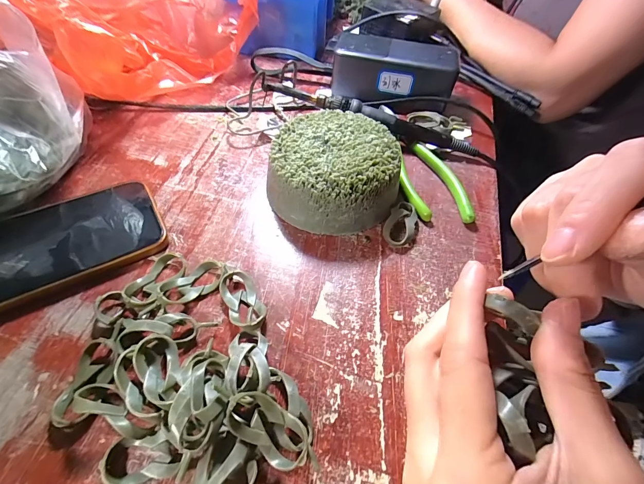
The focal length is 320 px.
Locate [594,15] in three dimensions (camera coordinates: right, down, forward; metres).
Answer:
(0.272, -0.225, 0.318)

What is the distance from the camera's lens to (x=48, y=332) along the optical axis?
0.640ft

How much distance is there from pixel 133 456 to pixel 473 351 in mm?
171

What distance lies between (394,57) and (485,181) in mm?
156

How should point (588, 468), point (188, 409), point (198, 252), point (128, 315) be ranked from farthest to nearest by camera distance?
point (198, 252) > point (128, 315) > point (188, 409) > point (588, 468)

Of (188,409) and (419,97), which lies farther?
(419,97)

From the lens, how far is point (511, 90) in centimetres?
37.8

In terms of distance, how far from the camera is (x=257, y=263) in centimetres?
23.3

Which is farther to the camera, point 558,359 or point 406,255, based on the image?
point 406,255

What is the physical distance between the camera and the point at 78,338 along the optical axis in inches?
7.67

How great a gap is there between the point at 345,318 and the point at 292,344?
3.9 centimetres

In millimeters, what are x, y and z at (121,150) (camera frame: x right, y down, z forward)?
(-186, -85, 295)

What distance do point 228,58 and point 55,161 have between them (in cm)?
22.3

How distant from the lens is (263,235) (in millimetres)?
249

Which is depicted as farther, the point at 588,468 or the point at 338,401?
the point at 338,401

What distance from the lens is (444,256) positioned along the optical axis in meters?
0.245

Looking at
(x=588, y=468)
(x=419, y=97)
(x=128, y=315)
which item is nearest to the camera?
(x=588, y=468)

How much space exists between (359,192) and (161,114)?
23.8 centimetres

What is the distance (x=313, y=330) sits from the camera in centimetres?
20.5

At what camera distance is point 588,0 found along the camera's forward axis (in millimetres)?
328

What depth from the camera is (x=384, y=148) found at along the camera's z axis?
246 mm

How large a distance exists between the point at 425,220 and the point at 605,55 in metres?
0.273

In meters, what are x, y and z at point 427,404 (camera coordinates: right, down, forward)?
(0.039, 0.060, 0.117)
